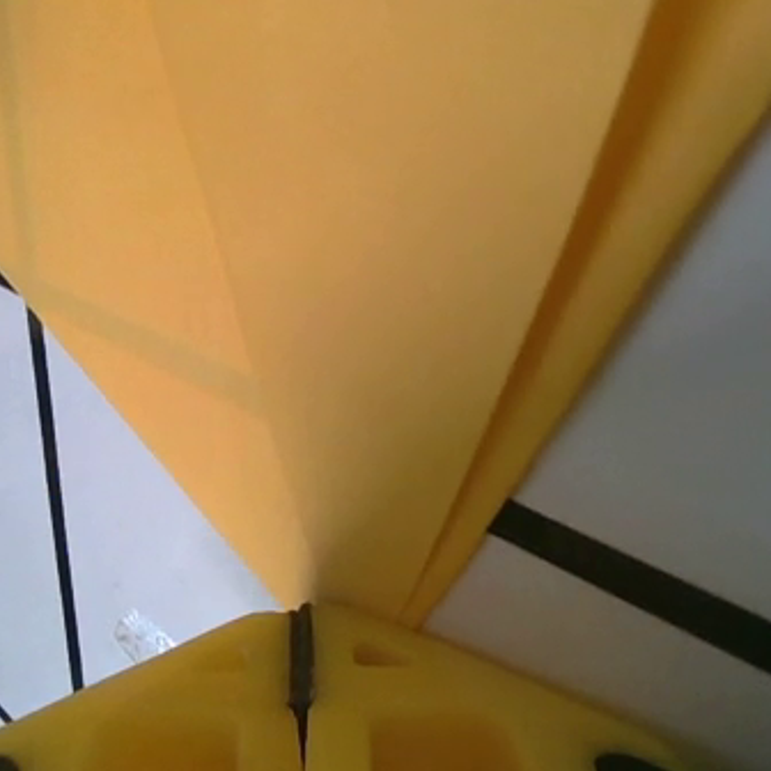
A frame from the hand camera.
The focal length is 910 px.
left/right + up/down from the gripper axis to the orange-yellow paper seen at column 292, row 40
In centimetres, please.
Left 0.1 cm, up 6.0 cm.
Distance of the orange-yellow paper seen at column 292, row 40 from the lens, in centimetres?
About 7.4 cm.
